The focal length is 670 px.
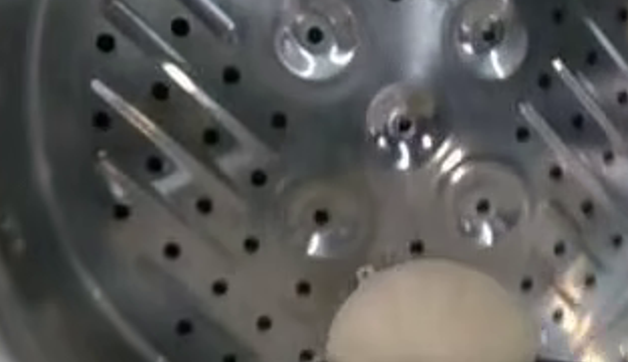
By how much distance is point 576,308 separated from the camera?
0.304 metres

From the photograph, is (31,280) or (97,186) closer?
(31,280)

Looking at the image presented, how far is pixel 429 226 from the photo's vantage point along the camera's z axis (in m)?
0.290

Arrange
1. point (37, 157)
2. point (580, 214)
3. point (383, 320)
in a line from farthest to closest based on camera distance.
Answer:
point (580, 214)
point (37, 157)
point (383, 320)

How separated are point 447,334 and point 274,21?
139 millimetres

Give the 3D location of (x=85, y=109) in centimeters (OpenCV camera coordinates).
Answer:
(-8.4, -2.6, 26.7)

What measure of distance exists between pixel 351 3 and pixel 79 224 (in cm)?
13.7

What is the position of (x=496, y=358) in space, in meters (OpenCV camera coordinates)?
(0.061, 0.060, 0.214)

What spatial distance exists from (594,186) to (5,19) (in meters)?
0.242

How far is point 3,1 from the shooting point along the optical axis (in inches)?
8.36

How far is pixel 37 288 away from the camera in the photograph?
231 mm

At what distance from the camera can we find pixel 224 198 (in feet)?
0.920

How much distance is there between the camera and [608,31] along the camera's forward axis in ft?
0.941

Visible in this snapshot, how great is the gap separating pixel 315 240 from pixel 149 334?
79 millimetres

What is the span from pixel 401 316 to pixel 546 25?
0.148 metres

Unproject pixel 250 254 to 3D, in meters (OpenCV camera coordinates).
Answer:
(-0.026, 0.031, 0.285)

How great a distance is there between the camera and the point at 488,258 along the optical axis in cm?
29.6

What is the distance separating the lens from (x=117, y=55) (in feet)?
0.872

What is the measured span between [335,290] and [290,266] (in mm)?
22

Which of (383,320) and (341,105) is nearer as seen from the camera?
(383,320)

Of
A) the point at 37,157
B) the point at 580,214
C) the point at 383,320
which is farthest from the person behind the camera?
the point at 580,214

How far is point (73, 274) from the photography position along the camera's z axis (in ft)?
0.886
